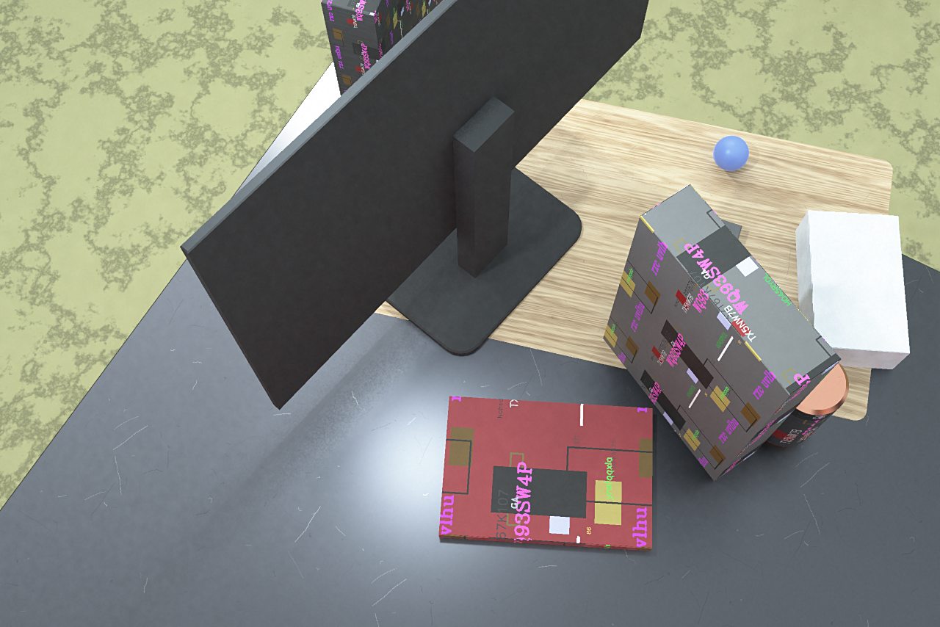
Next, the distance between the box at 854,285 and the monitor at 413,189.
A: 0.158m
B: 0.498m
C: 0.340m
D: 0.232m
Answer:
B
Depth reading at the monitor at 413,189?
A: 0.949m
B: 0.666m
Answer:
A
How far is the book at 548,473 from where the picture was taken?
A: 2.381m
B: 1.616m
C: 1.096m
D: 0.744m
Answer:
C
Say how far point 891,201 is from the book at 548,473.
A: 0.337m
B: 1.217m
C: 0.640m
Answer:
B
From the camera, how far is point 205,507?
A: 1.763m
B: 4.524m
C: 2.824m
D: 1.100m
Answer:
D
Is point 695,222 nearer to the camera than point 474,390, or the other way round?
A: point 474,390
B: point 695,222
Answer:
B
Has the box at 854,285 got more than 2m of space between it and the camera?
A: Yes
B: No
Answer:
B
